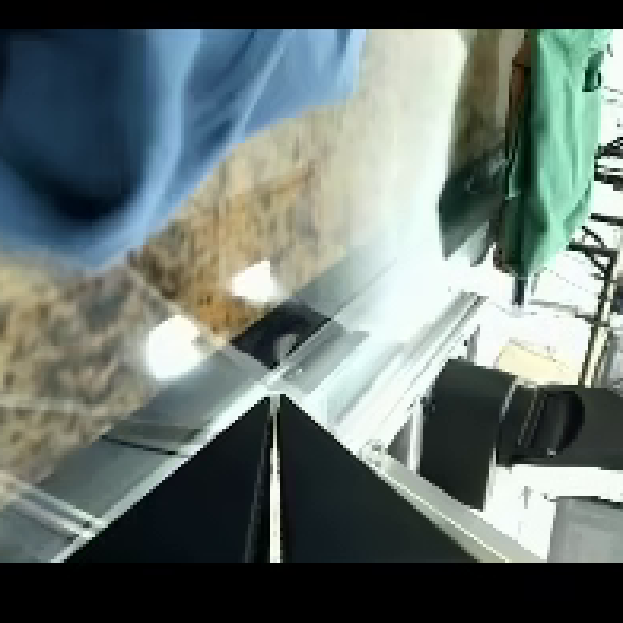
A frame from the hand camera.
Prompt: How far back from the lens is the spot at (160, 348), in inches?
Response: About 14.1 in.

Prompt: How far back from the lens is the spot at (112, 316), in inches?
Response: About 12.6 in.

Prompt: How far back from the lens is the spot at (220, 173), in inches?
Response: About 14.3 in.

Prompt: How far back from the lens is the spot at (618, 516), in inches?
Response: About 56.8 in.

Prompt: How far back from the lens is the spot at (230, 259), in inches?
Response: About 15.5 in.

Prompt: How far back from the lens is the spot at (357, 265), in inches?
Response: About 21.9 in.

